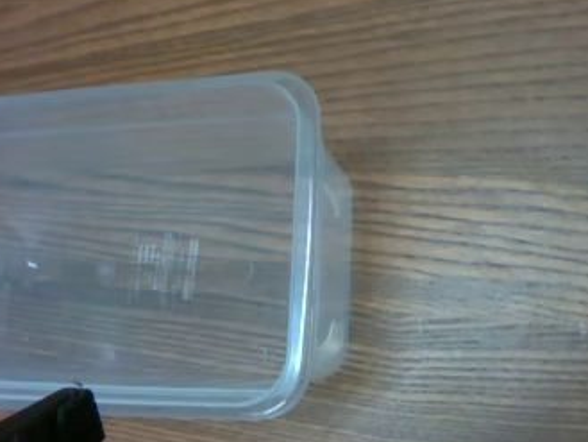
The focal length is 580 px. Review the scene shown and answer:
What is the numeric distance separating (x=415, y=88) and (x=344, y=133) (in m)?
0.047

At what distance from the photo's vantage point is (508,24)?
0.308 meters

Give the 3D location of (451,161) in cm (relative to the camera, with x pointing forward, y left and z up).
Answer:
(30.3, -8.5, 3.2)

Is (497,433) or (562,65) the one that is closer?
(497,433)

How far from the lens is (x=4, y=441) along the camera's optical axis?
3.13 inches

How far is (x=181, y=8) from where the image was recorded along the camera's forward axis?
38.9 cm

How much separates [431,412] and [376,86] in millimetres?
178

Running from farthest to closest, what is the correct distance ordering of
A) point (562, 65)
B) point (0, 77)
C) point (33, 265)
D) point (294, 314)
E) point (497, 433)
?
point (0, 77) > point (33, 265) > point (562, 65) > point (497, 433) > point (294, 314)

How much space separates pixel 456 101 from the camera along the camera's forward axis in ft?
1.014

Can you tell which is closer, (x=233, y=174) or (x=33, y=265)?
(x=233, y=174)

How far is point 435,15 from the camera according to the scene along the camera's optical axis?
12.80 inches

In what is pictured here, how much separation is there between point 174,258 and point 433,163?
0.158 m

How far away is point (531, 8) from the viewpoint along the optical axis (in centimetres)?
30.6

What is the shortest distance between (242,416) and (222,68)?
22.6 centimetres

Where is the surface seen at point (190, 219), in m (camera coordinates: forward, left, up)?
(0.349, 0.059, 0.001)

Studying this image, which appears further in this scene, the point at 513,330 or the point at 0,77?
the point at 0,77

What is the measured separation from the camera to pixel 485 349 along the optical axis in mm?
275

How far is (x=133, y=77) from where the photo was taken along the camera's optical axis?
389 mm

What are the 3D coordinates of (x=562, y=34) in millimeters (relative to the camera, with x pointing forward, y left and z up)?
(296, -145, 101)

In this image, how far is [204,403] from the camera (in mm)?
218

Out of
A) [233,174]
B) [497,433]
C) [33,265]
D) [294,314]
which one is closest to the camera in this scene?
[294,314]

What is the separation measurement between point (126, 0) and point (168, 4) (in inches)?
1.35

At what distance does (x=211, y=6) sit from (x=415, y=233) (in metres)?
0.203
